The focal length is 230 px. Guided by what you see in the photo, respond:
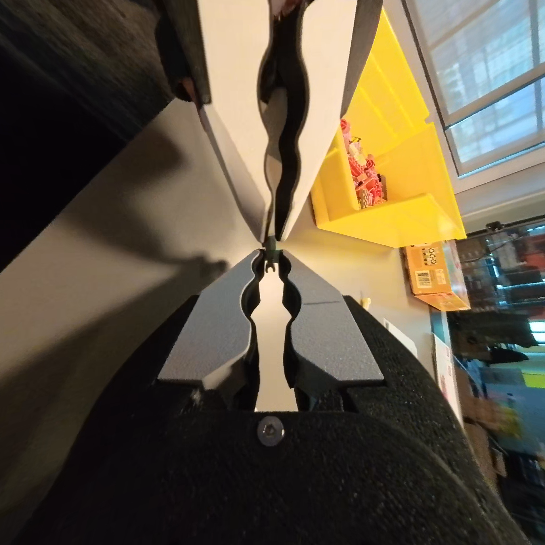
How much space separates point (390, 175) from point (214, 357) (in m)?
0.489

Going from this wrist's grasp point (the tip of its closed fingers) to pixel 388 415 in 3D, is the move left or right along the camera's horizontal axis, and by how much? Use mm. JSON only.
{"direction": "right", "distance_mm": 29}

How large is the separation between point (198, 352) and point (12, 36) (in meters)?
1.094

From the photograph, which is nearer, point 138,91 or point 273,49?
point 273,49

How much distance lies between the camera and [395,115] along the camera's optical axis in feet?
1.169

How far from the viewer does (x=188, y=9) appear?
71mm

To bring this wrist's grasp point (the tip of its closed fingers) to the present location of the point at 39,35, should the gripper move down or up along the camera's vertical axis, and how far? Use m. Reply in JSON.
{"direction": "up", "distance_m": 0.676}

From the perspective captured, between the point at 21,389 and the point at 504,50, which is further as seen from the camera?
the point at 504,50

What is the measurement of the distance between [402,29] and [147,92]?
2.394 m

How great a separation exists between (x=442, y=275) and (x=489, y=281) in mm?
4111

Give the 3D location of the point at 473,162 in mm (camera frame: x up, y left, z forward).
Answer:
(1329, -2417, 2756)

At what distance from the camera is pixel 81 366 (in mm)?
93

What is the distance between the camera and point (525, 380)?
12.610ft

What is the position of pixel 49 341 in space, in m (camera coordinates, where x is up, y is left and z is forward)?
(-0.026, 0.085, 0.087)

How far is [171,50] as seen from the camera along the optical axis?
0.277ft

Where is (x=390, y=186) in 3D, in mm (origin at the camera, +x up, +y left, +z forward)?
(165, -226, 438)

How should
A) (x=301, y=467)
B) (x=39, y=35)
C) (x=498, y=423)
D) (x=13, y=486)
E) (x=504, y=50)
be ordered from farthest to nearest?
(x=498, y=423), (x=504, y=50), (x=39, y=35), (x=13, y=486), (x=301, y=467)

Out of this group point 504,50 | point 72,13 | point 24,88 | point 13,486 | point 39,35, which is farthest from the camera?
point 504,50

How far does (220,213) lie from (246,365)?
0.381 feet

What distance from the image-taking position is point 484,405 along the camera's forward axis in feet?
7.519

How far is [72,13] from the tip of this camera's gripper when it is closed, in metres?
1.205

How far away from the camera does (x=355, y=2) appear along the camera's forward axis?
9.1 centimetres

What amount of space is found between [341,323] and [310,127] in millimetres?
86

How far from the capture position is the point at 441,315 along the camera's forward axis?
59.2cm

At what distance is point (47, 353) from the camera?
8.6cm

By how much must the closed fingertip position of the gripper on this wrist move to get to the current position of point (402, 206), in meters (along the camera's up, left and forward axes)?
(0.041, -0.107, 0.033)
